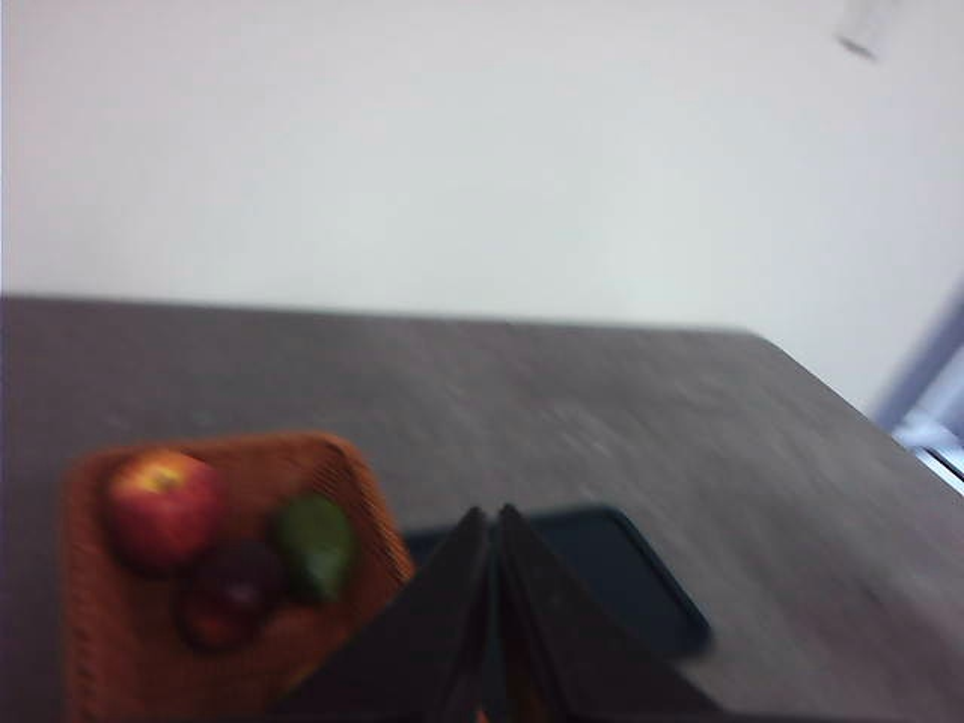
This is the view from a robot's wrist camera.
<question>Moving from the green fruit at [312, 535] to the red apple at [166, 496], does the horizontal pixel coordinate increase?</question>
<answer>No.</answer>
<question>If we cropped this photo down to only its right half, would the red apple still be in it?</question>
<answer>No.</answer>
